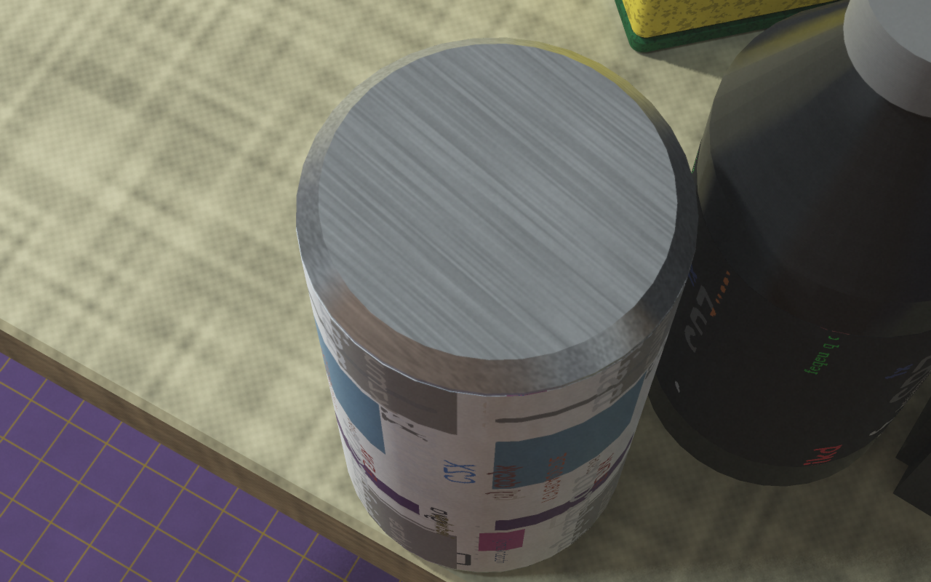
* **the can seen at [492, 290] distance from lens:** 227 mm.
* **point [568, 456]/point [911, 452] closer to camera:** Point [568, 456].
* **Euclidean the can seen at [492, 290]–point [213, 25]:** 196 mm.
